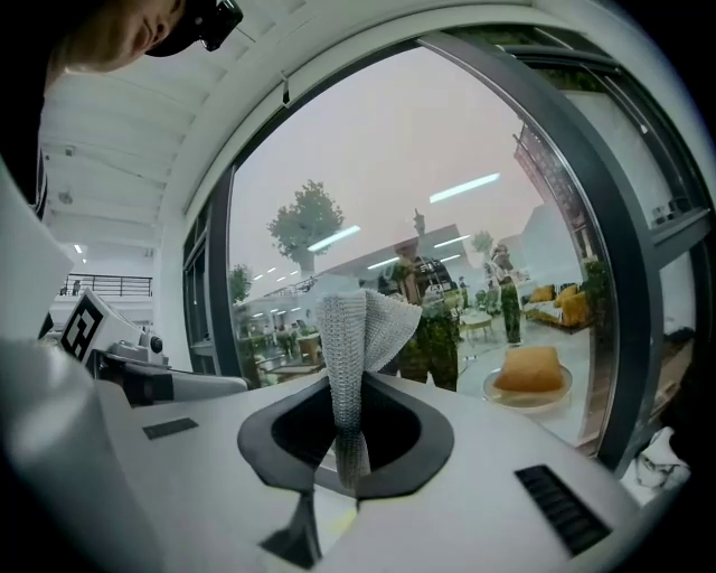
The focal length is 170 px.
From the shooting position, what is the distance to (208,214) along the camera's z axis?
2.908 feet

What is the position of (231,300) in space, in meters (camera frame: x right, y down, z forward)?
(-0.781, 0.096, 0.911)

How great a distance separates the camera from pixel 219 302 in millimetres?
849

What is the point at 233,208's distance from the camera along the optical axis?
3.502 feet

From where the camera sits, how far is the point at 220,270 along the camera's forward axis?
89.8cm

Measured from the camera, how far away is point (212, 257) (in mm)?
857

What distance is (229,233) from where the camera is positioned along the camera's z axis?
3.440 feet

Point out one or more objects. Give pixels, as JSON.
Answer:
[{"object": "glass", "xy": [448, 202]}, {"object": "cloth", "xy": [359, 329]}]

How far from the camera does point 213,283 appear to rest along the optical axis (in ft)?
2.746

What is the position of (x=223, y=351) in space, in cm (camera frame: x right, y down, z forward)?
(-76.9, 38.7, 79.0)

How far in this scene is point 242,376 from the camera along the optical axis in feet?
2.712
